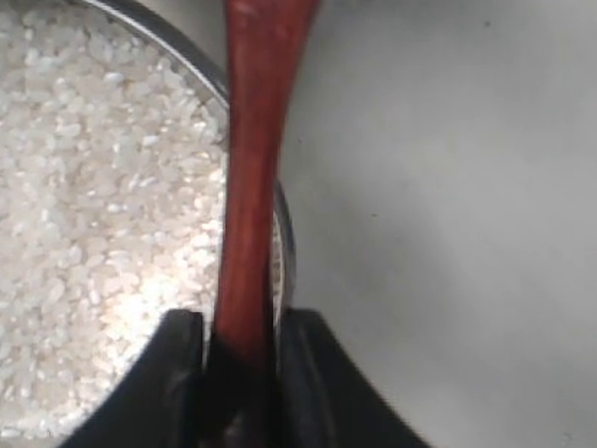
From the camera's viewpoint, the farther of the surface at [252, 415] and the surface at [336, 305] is the surface at [336, 305].
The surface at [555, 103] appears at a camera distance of 22.2 cm.
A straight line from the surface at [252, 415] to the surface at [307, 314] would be 1.9 cm long.
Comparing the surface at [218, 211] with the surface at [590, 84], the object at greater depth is the surface at [590, 84].
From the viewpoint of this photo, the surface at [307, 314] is 11.8 cm away.
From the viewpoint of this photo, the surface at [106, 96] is 16.7 cm away.
